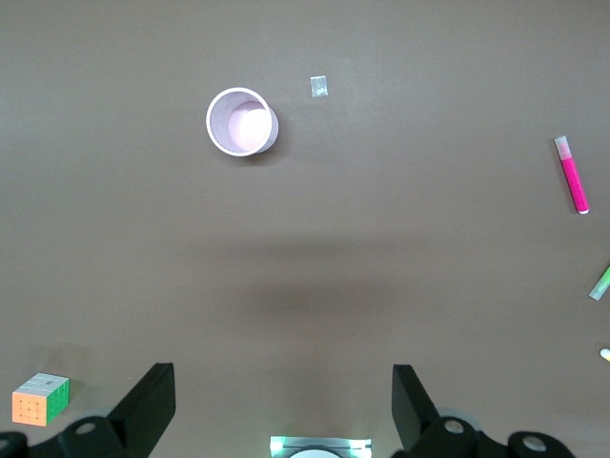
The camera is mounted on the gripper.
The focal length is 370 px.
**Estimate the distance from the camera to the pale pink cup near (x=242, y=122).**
That's 59.3 cm.

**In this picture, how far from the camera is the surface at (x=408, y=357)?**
Roughly 66.8 cm.

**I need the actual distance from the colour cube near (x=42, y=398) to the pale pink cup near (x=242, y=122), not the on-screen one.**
I get 60.2 cm.

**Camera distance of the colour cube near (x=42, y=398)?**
Close to 65.3 cm.

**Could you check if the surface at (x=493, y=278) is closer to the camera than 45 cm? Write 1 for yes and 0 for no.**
0

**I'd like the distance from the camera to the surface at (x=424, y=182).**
It's 60.3 cm away.

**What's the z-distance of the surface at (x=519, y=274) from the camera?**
It's roughly 62.7 cm from the lens.

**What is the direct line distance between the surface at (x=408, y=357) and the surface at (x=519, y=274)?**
Close to 24.1 cm.

